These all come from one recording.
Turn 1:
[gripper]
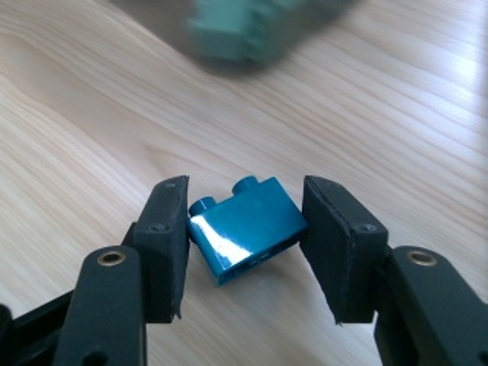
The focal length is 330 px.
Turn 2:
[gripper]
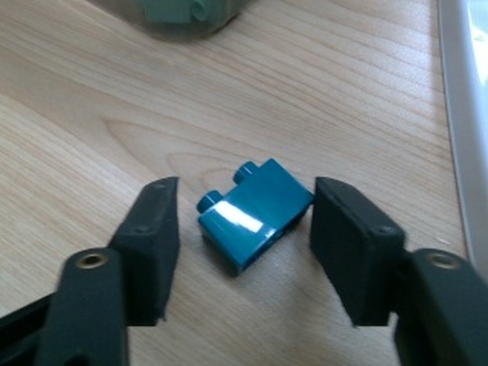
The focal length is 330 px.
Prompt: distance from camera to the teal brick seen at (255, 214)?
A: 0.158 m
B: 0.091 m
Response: B: 0.091 m

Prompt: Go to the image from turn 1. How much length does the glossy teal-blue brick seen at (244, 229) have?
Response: 0.028 m.

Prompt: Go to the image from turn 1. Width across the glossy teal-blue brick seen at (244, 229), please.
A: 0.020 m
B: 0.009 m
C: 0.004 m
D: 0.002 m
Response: A: 0.020 m

